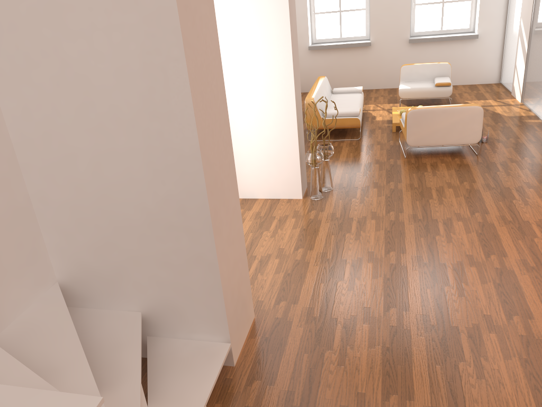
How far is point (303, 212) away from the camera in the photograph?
4.93 metres

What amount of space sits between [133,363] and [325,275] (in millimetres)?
1774

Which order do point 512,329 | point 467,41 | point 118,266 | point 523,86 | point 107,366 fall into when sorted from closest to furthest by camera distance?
point 107,366
point 118,266
point 512,329
point 523,86
point 467,41

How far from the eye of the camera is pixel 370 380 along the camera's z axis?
277 centimetres

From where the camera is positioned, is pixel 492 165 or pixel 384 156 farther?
pixel 384 156

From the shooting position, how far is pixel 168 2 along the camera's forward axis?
2119 mm

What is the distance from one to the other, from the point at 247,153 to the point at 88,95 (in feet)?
9.38

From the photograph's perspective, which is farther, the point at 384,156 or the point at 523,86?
the point at 523,86

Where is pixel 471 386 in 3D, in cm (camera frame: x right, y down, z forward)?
(114, 103, 266)

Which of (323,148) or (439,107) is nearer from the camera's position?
(323,148)

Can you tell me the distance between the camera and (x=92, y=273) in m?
2.91

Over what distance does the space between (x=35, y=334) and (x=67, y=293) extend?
0.53m

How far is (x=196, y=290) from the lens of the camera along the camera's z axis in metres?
2.78

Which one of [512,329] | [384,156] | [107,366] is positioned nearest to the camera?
[107,366]

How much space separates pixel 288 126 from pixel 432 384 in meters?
3.01

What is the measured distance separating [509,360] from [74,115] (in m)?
2.85

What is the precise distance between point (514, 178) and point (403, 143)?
179 centimetres

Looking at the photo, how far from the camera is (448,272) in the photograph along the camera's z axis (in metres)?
3.70

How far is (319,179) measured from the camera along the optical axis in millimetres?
5142

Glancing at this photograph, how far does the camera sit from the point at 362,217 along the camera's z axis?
4706 mm

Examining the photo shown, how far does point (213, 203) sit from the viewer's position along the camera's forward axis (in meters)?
2.58

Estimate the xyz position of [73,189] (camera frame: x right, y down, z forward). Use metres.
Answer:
(-1.12, -0.08, 2.67)

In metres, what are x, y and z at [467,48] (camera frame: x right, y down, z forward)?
(4.03, -3.17, 9.61)
